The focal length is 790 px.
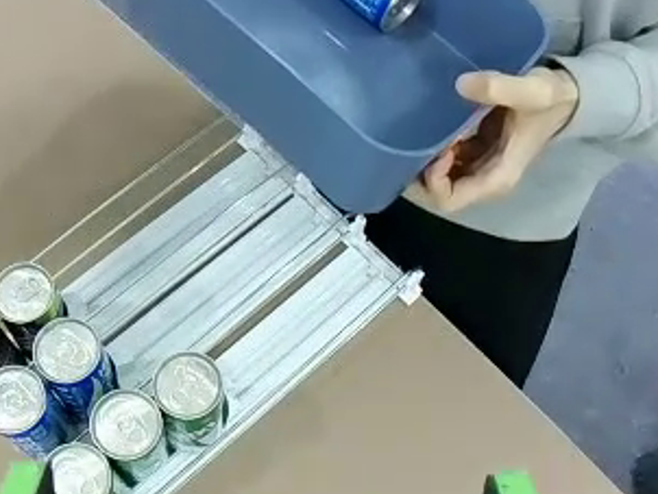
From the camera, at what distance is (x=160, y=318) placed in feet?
2.323

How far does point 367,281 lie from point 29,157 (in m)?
0.372

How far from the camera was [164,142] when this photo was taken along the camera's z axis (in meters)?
0.800

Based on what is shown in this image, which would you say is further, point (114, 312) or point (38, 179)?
point (38, 179)

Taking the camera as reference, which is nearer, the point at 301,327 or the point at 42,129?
the point at 301,327

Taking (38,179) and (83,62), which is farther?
(83,62)

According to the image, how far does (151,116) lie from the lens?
813mm

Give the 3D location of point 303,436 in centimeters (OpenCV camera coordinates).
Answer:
(-2.1, 16.9, 68.4)

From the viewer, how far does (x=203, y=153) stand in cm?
79.9

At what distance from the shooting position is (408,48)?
0.582m

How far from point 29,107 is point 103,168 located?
0.396 ft

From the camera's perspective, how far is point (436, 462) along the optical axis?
27.11 inches

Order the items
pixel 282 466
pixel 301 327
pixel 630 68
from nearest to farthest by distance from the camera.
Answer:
pixel 630 68, pixel 282 466, pixel 301 327

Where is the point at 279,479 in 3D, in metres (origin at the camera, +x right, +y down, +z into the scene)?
(-0.041, 0.204, 0.664)

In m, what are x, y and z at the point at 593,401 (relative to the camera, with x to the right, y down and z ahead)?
(0.606, 0.346, 1.694)

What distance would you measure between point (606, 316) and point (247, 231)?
1285mm

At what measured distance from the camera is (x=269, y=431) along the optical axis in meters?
0.681

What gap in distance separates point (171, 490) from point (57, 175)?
1.125ft

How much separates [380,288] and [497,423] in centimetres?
17.0

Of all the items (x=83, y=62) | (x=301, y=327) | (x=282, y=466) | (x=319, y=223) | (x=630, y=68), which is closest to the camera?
(x=630, y=68)

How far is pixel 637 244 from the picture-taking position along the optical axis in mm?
1886

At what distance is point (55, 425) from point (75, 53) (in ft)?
1.517

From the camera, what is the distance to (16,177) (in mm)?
763
